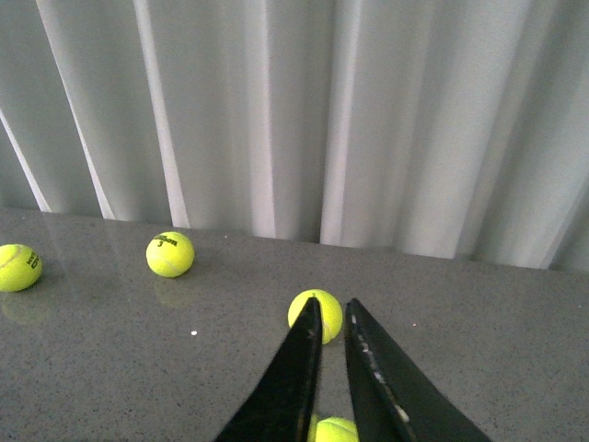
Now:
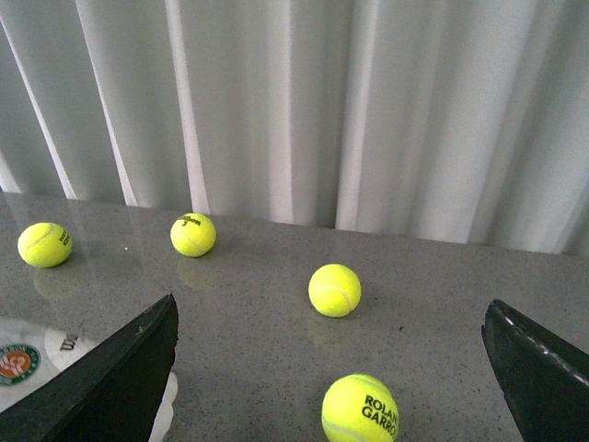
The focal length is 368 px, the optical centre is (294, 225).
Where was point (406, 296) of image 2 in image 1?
[390, 319]
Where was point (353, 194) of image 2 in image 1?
[338, 209]
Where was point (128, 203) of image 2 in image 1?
[105, 217]
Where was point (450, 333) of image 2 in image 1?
[434, 361]
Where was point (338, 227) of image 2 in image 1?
[322, 242]
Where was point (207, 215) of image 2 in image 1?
[187, 229]
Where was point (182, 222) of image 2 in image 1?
[158, 242]
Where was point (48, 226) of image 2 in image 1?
[15, 248]
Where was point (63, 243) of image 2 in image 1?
[32, 266]
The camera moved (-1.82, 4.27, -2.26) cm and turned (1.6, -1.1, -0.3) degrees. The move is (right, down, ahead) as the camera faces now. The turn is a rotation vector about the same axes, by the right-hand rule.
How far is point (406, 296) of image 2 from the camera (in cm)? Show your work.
Same point in image 1: (390, 319)
Lens distortion: small
Corrected for the turn = (390, 319) rotated by (-1.6, 1.1, 0.3) degrees = (398, 331)
Disparity in y = 331 - 296 = 35 px
Pixels from centre = 331 - 225 = 106 px
Depth = (focal length * move down - pixels from centre * move ahead) / disparity = (368 * 4.27 - 106 * (-2.26)) / 35 = (1571.36 - (-239.56)) / 35 = 1810.92 / 35 = 51.7 cm
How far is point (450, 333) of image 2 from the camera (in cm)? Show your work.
Same point in image 1: (434, 361)
Lens distortion: small
Corrected for the turn = (434, 361) rotated by (-1.6, 1.1, 0.3) degrees = (443, 375)
Disparity in y = 375 - 333 = 42 px
Pixels from centre = 375 - 225 = 150 px
Depth = (focal length * move down - pixels from centre * move ahead) / disparity = (368 * 4.27 - 150 * (-2.26)) / 42 = (1571.36 - (-339)) / 42 = 1910.36 / 42 = 45.5 cm
